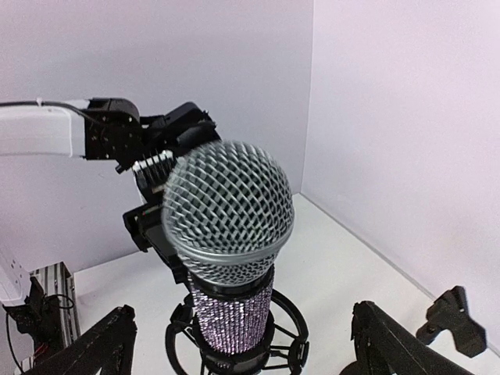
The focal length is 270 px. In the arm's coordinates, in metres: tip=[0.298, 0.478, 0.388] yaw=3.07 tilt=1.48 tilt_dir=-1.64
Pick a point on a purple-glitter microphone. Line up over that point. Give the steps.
Purple-glitter microphone: at (228, 212)
Where the gripper would land: below the image
Offset right in the image ≈ -0.003 m
Offset up in the image ≈ 0.020 m
Image right, in the arm's axes = (cos(yaw), sin(yaw)) = (cos(3.07), sin(3.07)) = (-0.997, 0.072)
Image up, in the arm's axes = (-sin(yaw), cos(yaw)) = (-0.072, -0.997)
Move = offset right × image right + offset up × image up = -0.003 × (-0.997, 0.072) + 0.020 × (-0.072, -0.997) = (0.002, -0.020) m
Goal = tip + move = (0.298, 0.478) + (0.002, -0.020) = (0.300, 0.458) m
Length of the move = √(0.002² + (-0.020)²) = 0.02010 m
Lined up before moving (within 0.02 m)? 0.02010 ≥ 0.02, so no
